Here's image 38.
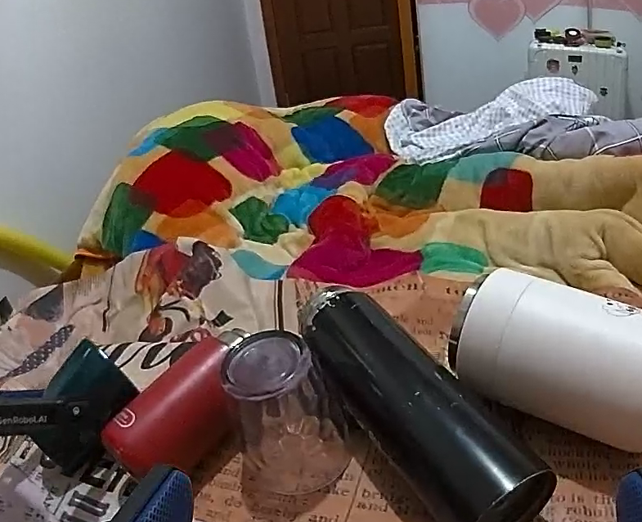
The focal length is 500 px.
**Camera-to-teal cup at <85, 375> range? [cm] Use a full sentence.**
Along the camera's viewing axis, the teal cup at <85, 375> is 33.6 centimeters out.

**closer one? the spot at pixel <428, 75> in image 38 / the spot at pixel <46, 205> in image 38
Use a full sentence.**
Of the spot at pixel <428, 75> in image 38 and the spot at pixel <46, 205> in image 38, the lower depth value goes to the spot at pixel <46, 205> in image 38.

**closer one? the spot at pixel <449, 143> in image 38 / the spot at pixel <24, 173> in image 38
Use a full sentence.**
Out of the spot at pixel <449, 143> in image 38 and the spot at pixel <24, 173> in image 38, closest to the camera is the spot at pixel <449, 143> in image 38.

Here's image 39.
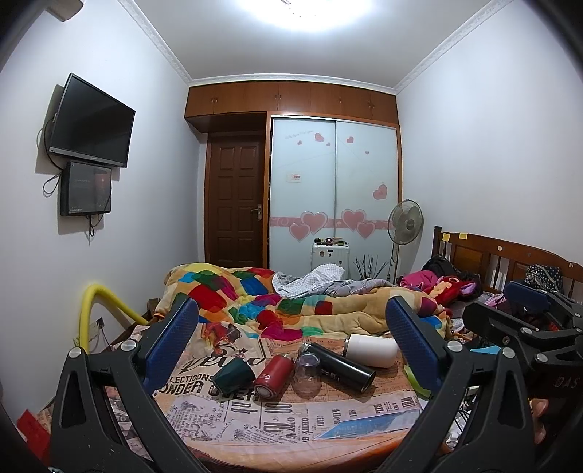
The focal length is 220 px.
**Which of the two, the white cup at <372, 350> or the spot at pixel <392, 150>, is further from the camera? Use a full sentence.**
In this photo, of the white cup at <372, 350> and the spot at pixel <392, 150>, the more distant one is the spot at pixel <392, 150>.

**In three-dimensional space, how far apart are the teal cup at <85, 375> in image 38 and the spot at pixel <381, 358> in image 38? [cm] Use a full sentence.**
The direct distance between the teal cup at <85, 375> in image 38 and the spot at pixel <381, 358> in image 38 works out to 21.6 centimeters.

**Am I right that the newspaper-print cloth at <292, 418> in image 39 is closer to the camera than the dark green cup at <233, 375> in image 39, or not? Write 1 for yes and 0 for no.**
1

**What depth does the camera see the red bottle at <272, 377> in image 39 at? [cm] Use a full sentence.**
The distance between the camera and the red bottle at <272, 377> in image 39 comes out to 41.7 centimeters.

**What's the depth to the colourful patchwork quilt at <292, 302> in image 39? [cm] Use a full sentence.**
The colourful patchwork quilt at <292, 302> in image 39 sits 106.4 centimeters from the camera.

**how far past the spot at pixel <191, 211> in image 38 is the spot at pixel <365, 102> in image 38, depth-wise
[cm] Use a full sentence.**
The depth of the spot at pixel <365, 102> in image 38 minus the depth of the spot at pixel <191, 211> in image 38 comes out to 35.0 centimeters.

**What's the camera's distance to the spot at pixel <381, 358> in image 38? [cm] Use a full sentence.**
The camera depth at the spot at pixel <381, 358> in image 38 is 29.1 centimeters.

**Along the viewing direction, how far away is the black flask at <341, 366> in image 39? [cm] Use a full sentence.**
Along the camera's viewing axis, the black flask at <341, 366> in image 39 is 45.1 centimeters out.

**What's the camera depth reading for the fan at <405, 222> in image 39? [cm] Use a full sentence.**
Seen from the camera, the fan at <405, 222> in image 39 lies at a depth of 189.7 centimeters.

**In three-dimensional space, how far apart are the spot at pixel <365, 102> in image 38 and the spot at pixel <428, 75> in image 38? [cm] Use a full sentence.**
The distance from the spot at pixel <365, 102> in image 38 to the spot at pixel <428, 75> in image 38 is 107.5 centimeters.

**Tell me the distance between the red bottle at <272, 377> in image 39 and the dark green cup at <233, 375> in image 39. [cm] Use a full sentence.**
The dark green cup at <233, 375> in image 39 lies at a distance from the red bottle at <272, 377> in image 39 of about 8.9 centimeters.

